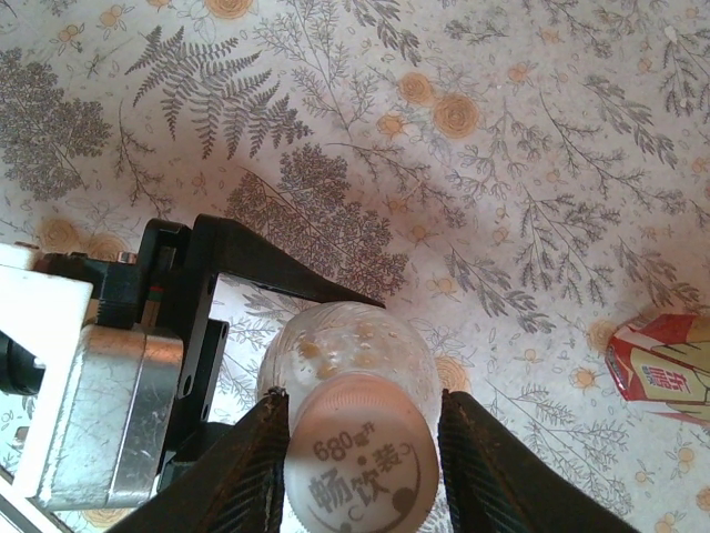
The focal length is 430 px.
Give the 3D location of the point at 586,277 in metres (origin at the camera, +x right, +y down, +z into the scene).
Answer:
(0.190, 0.005, 0.355)

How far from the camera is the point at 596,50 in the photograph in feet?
1.225

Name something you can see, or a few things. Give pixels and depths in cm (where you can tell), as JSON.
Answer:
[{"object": "clear bottle", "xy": [346, 345]}, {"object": "white cap", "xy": [361, 458], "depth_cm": 8.6}]

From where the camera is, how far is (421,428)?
89 millimetres

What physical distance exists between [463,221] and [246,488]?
31.3 cm

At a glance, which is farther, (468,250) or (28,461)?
(468,250)

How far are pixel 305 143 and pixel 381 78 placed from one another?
0.085 m

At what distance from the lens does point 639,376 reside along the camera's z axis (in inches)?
12.17

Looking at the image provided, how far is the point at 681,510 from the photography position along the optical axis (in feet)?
1.121

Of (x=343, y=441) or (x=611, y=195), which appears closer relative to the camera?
(x=343, y=441)

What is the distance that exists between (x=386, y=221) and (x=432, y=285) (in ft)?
0.207

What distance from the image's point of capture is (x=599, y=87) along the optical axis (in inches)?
14.59

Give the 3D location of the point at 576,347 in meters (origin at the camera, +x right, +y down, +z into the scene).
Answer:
(0.178, 0.062, 0.349)

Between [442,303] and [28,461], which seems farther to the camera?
[442,303]

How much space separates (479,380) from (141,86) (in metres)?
0.361

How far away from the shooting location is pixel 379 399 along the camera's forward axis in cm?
9.0

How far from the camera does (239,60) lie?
1.161 feet

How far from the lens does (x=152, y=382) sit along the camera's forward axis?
106 mm
